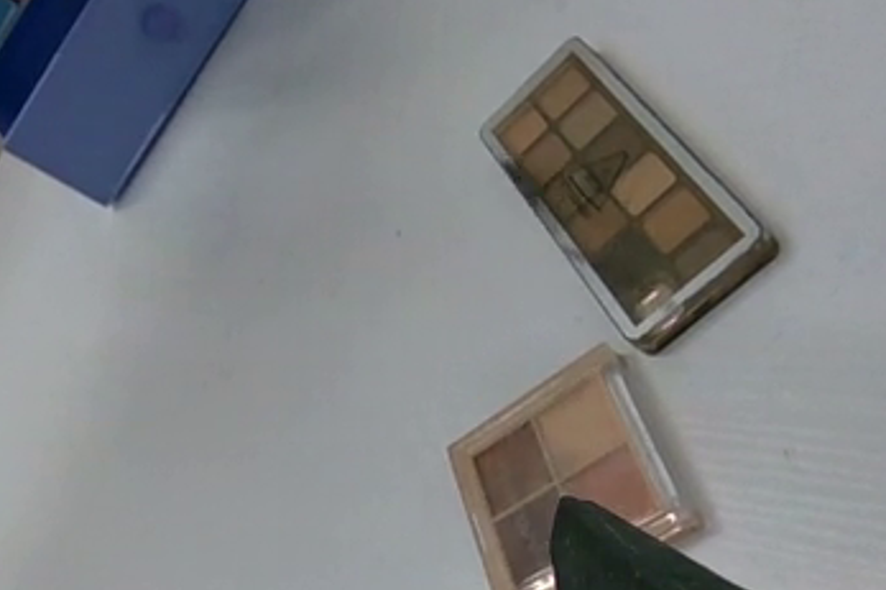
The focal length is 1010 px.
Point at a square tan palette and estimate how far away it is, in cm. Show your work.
Pixel: (575, 440)
Edge pixels: (474, 527), (650, 439)
Size in the image = √((650 − 474)² + (527 − 439)²) = 197 px
Real size ≈ 6.6 cm
Depth = focal length × real size / size in the image = 1010 × 6.6 / 197 = 33.8 cm
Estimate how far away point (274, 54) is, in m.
0.559
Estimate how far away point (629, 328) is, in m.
0.318
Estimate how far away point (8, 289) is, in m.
0.719
